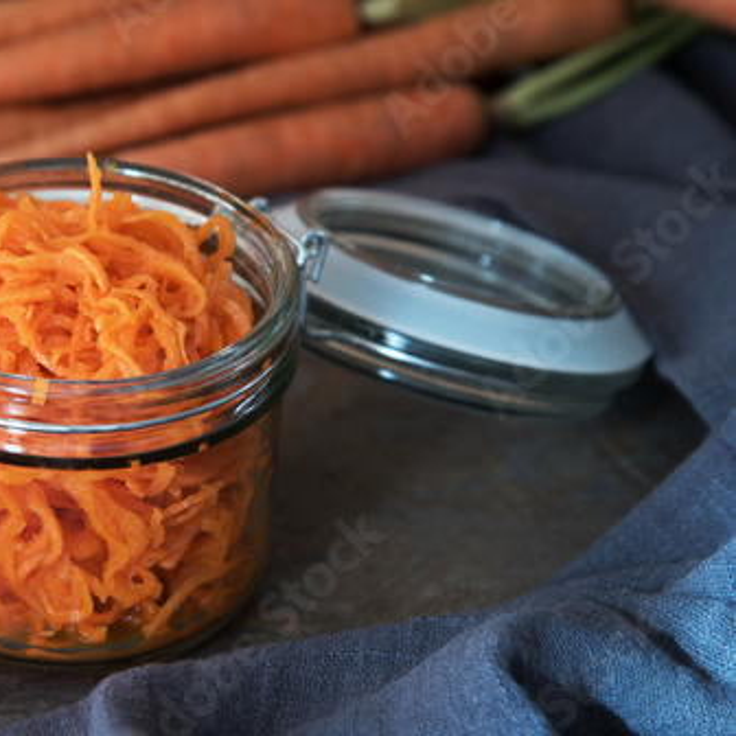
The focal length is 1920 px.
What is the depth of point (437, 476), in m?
0.50
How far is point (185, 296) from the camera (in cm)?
41.5
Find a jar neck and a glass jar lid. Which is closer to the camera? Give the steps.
Jar neck: at (84, 401), depth ≈ 38.7 cm
Glass jar lid: at (463, 307), depth ≈ 47.0 cm
Compare the depths: 38.7 < 47.0
Closer to the camera: jar neck
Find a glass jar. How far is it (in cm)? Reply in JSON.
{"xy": [62, 454], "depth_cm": 39.2}
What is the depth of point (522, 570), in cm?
46.7
